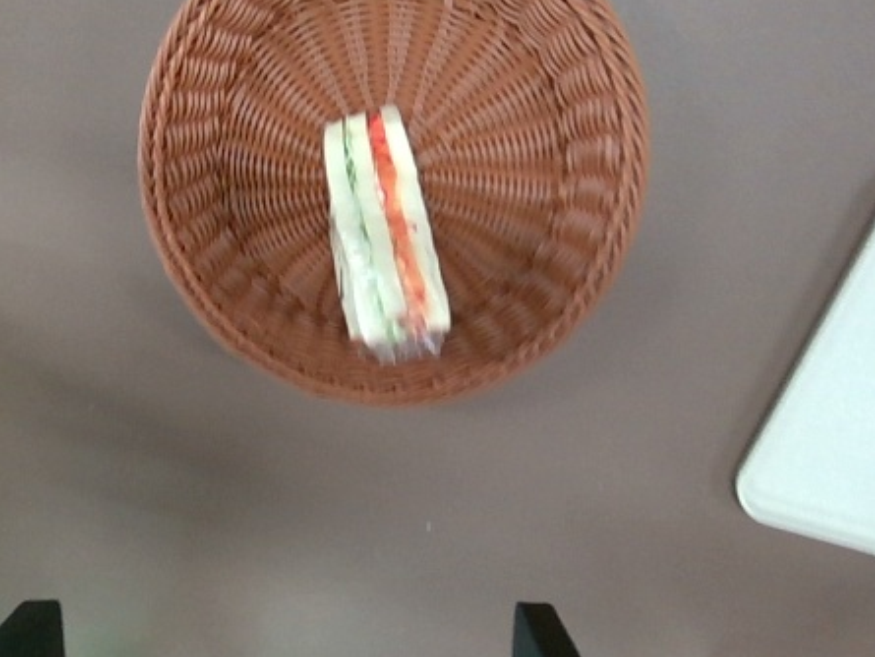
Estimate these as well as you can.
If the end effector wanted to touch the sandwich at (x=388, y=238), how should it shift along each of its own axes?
right: 0.034 metres / up: 0.079 metres / forward: 0.269 metres
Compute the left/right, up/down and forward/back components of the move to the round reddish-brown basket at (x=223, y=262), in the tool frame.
left: 0.070 metres / up: 0.064 metres / forward: 0.351 metres
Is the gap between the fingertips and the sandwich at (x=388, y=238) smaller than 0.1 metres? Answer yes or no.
no
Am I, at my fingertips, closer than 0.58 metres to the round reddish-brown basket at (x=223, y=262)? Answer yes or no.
yes
